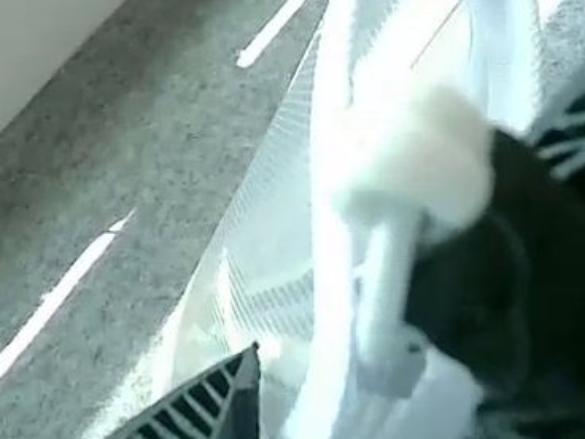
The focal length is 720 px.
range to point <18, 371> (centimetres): 34
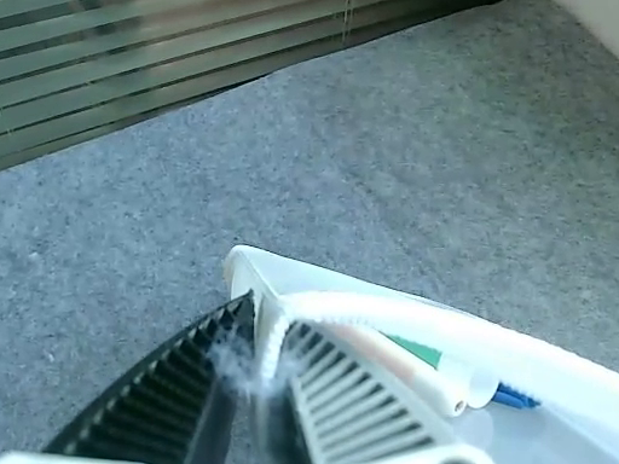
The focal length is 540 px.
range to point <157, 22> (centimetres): 42
